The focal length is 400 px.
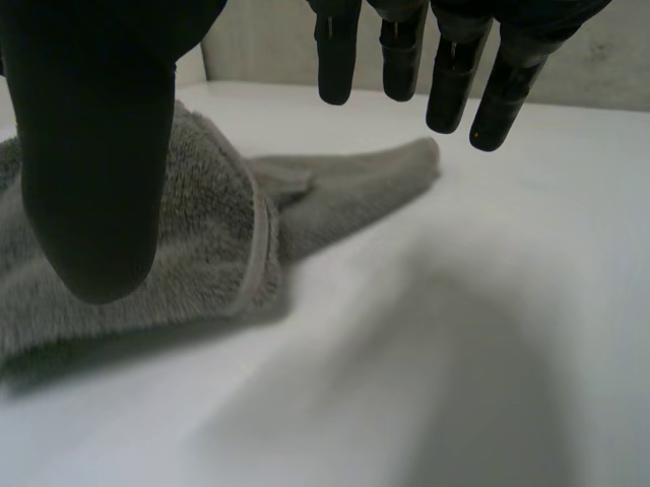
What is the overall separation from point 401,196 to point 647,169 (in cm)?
25.1

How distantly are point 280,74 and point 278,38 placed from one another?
0.229 ft

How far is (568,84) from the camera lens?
0.569 m

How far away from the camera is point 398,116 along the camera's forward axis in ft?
2.011

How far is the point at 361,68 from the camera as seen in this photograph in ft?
2.407

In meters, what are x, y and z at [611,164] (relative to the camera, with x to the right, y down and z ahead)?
(0.299, -0.078, 0.407)

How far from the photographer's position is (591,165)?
0.409 metres

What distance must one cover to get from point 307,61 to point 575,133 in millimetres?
511

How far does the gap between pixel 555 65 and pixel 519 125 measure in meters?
0.135

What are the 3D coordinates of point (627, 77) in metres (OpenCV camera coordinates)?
(0.408, -0.217, 0.529)

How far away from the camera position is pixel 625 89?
0.535 m

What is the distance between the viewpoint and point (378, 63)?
71.0 centimetres

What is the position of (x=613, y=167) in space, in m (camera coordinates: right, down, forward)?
(0.296, -0.073, 0.401)

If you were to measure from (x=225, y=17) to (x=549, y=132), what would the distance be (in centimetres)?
70.3

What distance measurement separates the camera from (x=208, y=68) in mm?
946

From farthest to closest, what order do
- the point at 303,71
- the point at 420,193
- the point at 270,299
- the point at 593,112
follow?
1. the point at 303,71
2. the point at 593,112
3. the point at 420,193
4. the point at 270,299

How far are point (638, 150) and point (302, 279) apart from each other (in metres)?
0.405

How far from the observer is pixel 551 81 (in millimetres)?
578

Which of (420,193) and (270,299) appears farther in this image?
(420,193)

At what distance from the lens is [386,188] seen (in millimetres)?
368

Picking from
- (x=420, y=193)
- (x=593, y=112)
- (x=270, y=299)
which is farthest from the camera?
(x=593, y=112)

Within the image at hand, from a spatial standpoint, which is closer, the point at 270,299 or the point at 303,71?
the point at 270,299

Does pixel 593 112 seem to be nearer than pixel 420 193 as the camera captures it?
No
